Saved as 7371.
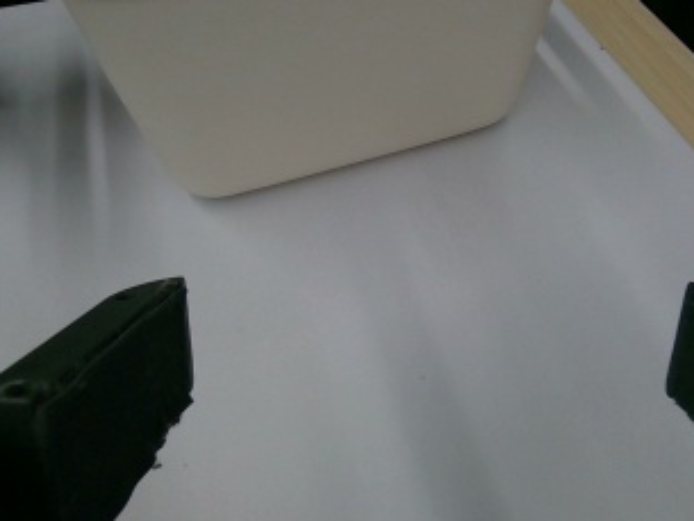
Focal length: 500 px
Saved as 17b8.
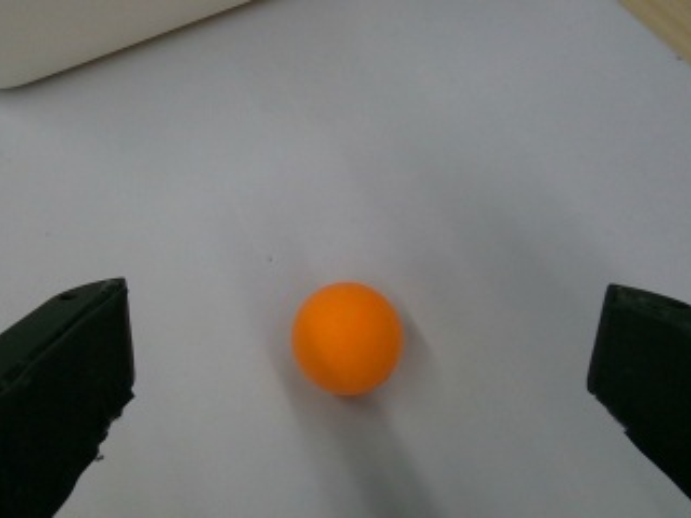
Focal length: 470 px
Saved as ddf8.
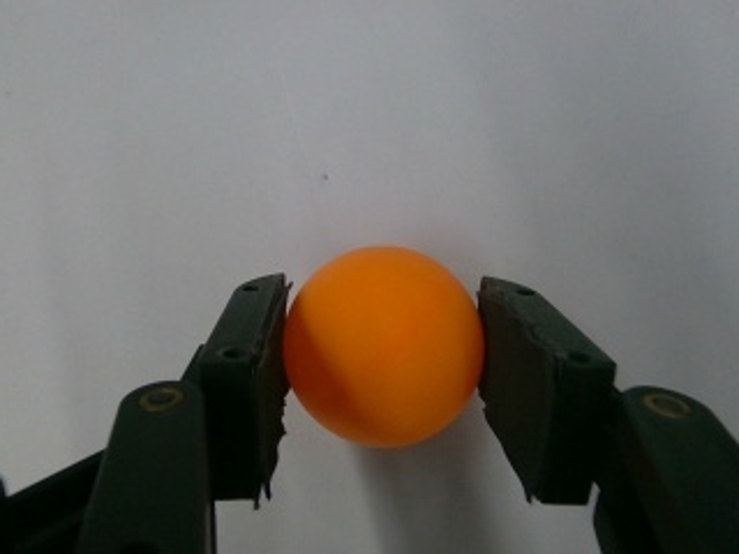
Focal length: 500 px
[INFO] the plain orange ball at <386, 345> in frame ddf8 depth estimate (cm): 7.2
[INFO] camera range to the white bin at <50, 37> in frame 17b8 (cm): 21.7
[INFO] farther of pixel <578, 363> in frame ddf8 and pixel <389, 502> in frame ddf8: pixel <389, 502> in frame ddf8
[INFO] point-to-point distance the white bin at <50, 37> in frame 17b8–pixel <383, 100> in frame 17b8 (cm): 16.7
